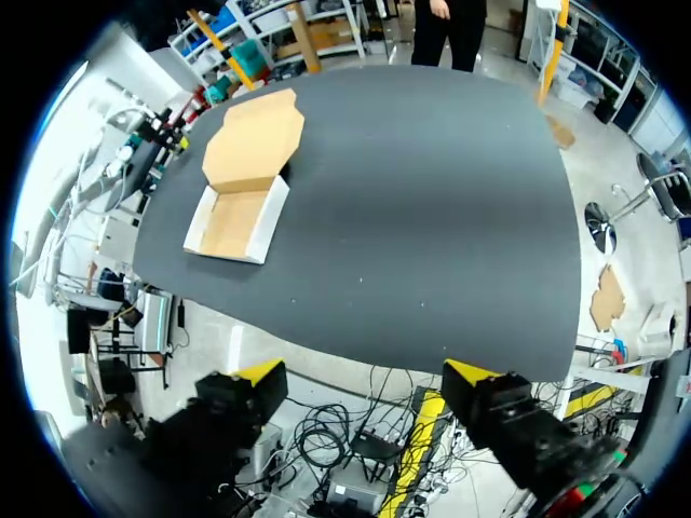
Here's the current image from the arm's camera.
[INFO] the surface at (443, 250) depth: 29 cm
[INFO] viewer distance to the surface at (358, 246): 31 cm
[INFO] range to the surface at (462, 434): 80 cm
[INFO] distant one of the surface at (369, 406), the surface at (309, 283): The surface at (369, 406)
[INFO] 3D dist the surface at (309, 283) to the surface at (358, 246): 9 cm
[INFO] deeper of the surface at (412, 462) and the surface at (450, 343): The surface at (412, 462)
